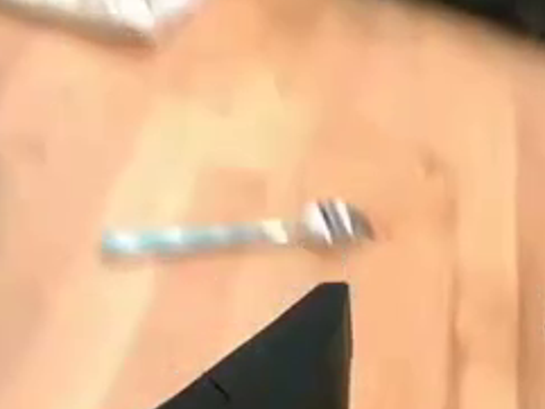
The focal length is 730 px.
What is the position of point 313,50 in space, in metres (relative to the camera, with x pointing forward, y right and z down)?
(0.629, 0.036, -0.132)

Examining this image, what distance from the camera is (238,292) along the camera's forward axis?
46.2 cm

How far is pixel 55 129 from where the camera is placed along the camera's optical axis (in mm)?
514

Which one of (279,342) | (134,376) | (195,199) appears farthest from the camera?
(195,199)

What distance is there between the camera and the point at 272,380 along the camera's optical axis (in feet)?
0.246

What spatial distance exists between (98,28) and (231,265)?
0.229m

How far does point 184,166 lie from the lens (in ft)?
1.697

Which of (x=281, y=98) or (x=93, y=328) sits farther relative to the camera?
(x=281, y=98)

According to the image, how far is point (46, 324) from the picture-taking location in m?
0.424

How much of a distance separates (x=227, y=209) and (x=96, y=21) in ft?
0.619

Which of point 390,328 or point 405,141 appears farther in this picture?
point 405,141

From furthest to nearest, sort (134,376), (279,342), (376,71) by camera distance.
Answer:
(376,71), (134,376), (279,342)

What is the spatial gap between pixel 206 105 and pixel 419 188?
17.2 cm

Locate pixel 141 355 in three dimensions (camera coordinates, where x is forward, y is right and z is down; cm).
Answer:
(42.2, -7.1, 8.4)

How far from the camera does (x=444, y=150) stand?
587 millimetres

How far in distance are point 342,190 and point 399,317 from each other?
10.8 cm

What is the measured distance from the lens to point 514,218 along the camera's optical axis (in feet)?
1.815

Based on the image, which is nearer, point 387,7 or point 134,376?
point 134,376

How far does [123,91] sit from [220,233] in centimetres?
14.0

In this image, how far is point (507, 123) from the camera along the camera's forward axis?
0.628 meters

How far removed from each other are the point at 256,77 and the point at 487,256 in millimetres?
229

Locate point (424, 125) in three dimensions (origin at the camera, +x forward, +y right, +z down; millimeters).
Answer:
(599, 127, -66)

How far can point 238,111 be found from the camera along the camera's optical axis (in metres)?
0.562
